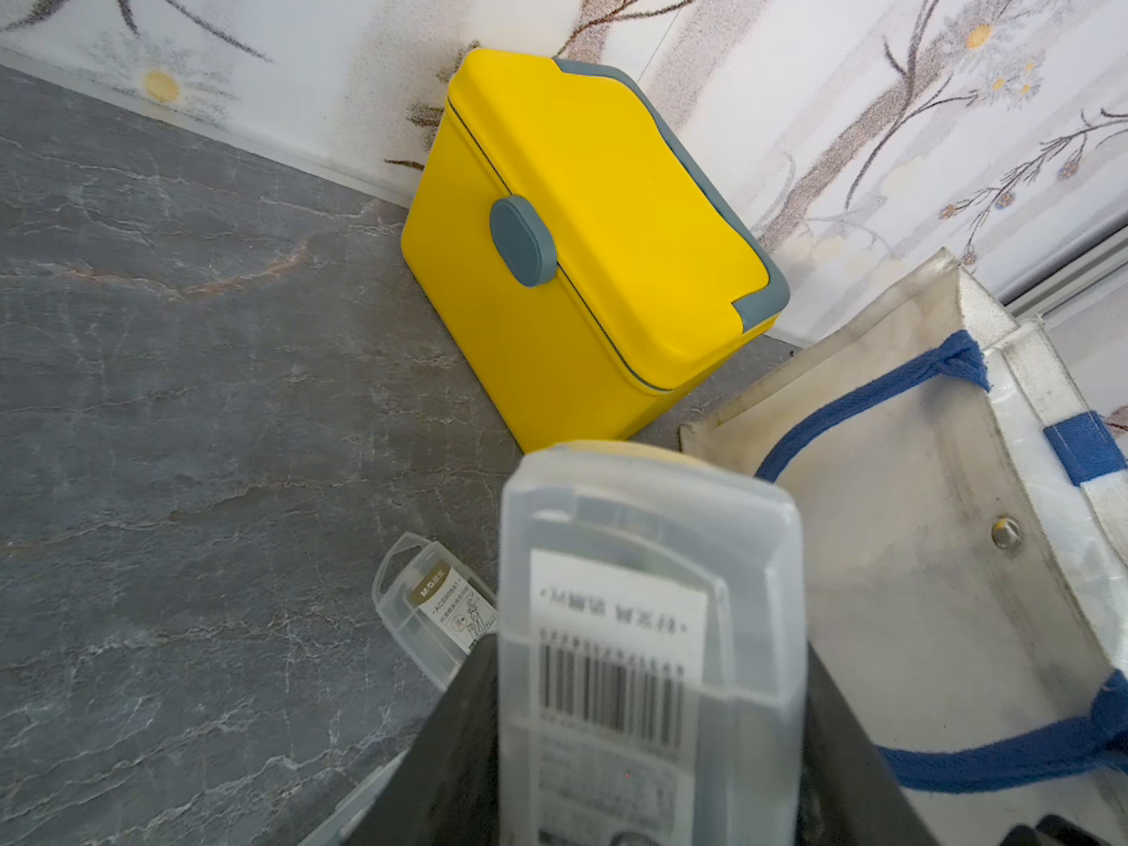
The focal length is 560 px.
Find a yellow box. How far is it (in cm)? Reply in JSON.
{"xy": [597, 277], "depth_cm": 27.5}
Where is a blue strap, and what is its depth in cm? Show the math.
Pixel: (956, 360)
Edges: (774, 445), (983, 356)
Span in pixels = √((983 - 774)² + (445 - 356)²) = 227 px
Real span ≈ 11.0 cm
Depth = focal length · real span / span in pixels = 560 · 11.0 / 227 = 27.1 cm
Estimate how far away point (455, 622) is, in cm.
27.2
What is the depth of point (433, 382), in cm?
35.1
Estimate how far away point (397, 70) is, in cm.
38.3
